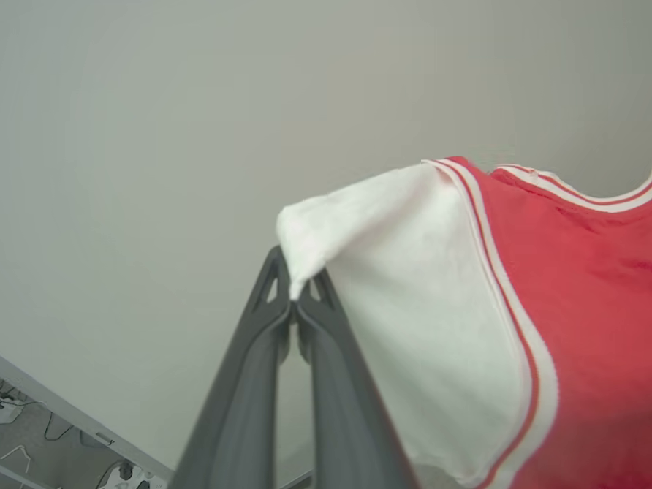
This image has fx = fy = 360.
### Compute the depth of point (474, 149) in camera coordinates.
About 478 millimeters.

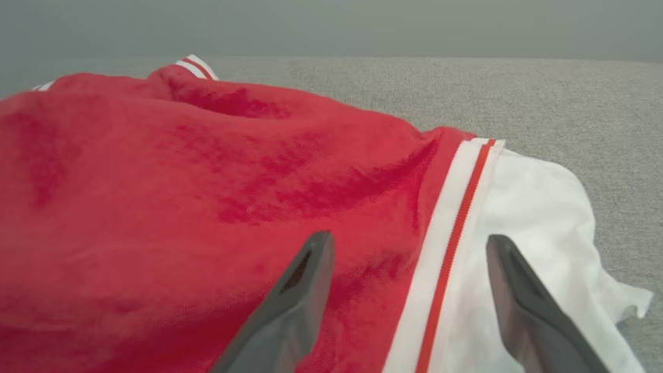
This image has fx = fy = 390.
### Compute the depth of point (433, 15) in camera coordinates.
About 447 millimeters.

